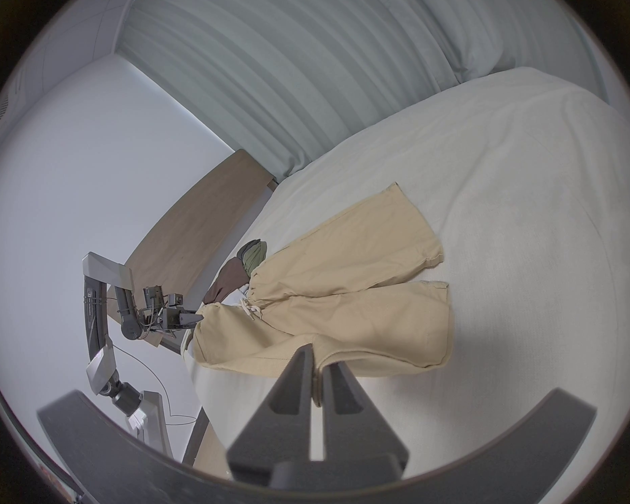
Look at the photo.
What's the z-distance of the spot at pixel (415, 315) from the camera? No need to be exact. About 150 mm
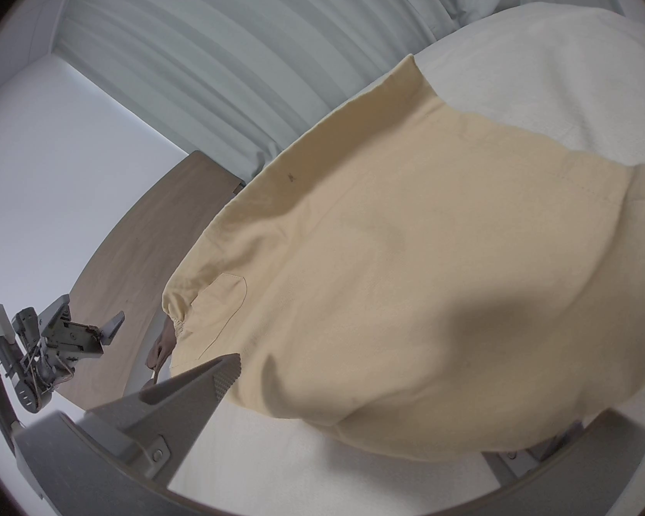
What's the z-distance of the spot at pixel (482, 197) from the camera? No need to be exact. About 74 mm
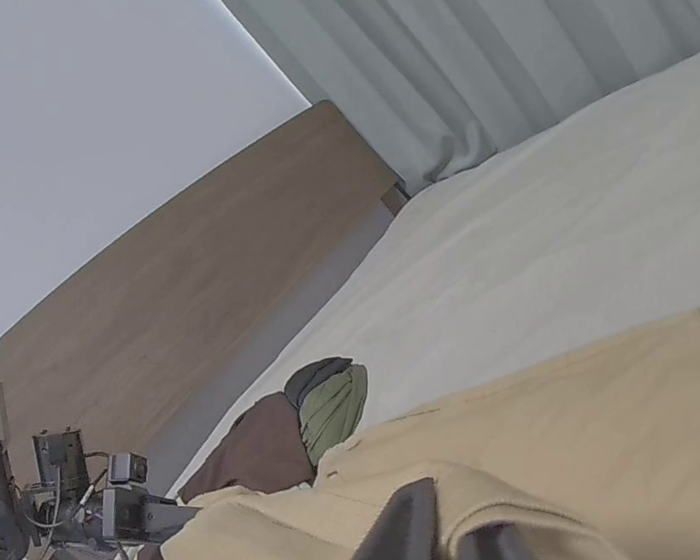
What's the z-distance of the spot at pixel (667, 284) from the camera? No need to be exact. About 341 mm
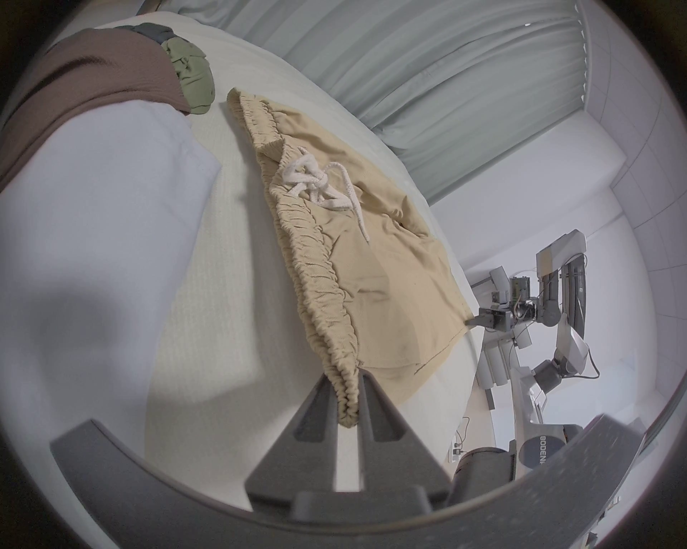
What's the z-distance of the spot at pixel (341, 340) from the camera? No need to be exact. About 86 mm
